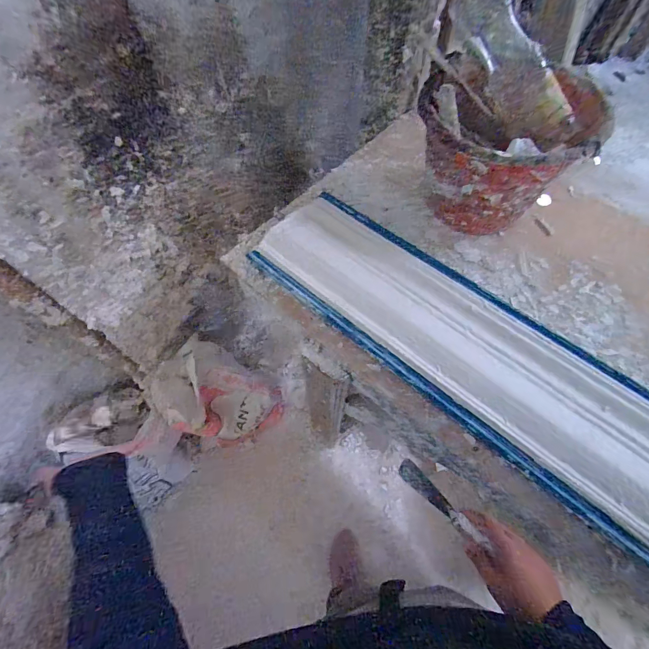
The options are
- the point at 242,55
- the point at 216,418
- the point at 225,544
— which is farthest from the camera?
the point at 225,544

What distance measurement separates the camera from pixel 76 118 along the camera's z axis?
53.7 cm

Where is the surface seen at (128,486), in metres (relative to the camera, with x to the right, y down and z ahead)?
(-0.575, 0.476, 1.072)

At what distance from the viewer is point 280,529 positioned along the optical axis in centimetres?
119.9

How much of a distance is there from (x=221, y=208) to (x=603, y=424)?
0.859 meters

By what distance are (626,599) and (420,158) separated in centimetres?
77.2

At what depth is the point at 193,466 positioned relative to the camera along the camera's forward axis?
4.280 feet

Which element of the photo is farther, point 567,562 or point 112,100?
point 112,100

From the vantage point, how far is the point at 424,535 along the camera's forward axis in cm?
111.2

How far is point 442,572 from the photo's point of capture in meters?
1.055

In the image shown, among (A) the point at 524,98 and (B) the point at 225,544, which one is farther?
(B) the point at 225,544

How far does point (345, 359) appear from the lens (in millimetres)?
616

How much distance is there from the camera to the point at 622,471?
17.17 inches

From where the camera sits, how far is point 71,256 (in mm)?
649

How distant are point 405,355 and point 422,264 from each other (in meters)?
0.156

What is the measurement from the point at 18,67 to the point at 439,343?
0.652 meters

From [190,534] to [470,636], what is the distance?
110.9cm

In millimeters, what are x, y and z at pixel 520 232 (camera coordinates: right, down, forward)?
(389, -182, 723)

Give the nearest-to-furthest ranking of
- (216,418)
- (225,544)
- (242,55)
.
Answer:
(242,55) → (216,418) → (225,544)

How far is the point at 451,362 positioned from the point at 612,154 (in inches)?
93.68

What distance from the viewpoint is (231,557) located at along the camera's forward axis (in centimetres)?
119.4

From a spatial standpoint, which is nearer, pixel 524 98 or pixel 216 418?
pixel 524 98

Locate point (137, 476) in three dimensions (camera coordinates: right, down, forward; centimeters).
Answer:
(-54.6, 44.5, 106.7)
